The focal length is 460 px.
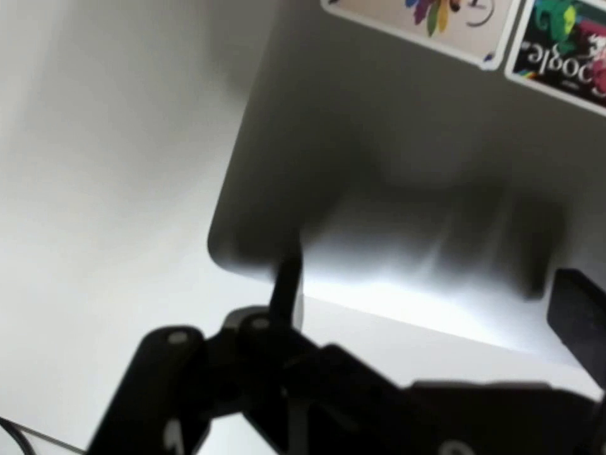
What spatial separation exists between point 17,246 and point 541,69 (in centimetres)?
26.0

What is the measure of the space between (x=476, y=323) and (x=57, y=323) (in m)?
0.235

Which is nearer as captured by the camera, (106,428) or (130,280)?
(106,428)

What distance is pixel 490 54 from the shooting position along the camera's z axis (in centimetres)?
14.5

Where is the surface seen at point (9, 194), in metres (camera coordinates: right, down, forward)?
(-0.145, -0.016, 0.245)

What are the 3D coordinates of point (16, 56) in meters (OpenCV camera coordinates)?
(-0.125, -0.075, 0.216)

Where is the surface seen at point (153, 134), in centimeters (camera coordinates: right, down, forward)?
(-7.1, -4.4, 22.8)

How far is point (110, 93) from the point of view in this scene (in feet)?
0.724

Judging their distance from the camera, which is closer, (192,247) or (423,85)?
(423,85)

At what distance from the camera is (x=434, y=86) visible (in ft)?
0.481

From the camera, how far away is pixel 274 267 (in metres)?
0.155

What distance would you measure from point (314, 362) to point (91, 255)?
20.1 cm

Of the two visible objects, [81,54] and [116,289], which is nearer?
[81,54]

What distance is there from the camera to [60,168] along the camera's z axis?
23.7 centimetres

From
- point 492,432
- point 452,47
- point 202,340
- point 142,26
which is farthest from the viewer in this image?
point 142,26

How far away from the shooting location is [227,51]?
0.210 m

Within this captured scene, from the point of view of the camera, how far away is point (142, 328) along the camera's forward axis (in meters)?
0.278

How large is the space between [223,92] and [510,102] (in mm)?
127

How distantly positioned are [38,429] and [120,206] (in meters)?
0.175

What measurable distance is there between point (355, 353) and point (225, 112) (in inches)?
6.21

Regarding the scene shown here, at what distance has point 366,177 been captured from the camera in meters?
0.151

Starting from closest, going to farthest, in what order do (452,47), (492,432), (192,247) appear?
(492,432) → (452,47) → (192,247)

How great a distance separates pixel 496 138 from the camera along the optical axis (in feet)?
0.488
